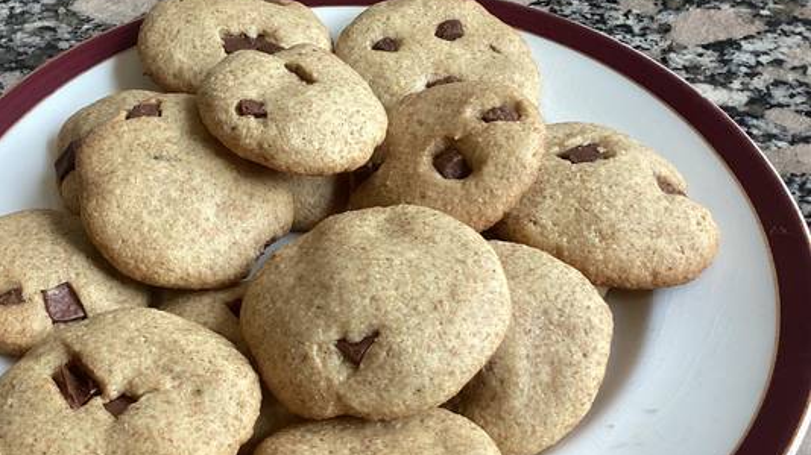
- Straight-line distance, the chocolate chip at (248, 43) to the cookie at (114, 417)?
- Approx. 5.9 inches
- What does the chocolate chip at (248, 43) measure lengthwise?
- Approx. 0.7 inches
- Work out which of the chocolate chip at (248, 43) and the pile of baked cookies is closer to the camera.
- The pile of baked cookies
